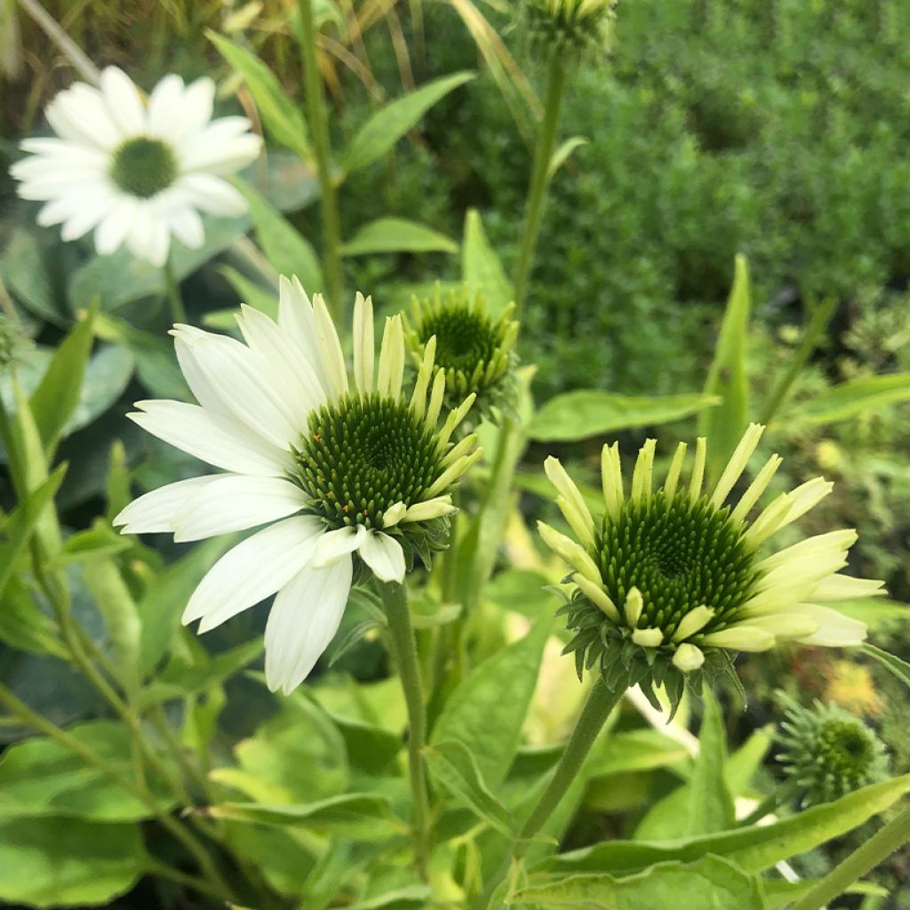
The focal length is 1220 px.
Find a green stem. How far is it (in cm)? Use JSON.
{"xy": [413, 713], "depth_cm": 24.9}
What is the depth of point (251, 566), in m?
0.211
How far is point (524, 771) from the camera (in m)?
0.351
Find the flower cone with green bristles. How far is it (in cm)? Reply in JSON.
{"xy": [694, 571], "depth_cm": 21.6}
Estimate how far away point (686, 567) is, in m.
0.218
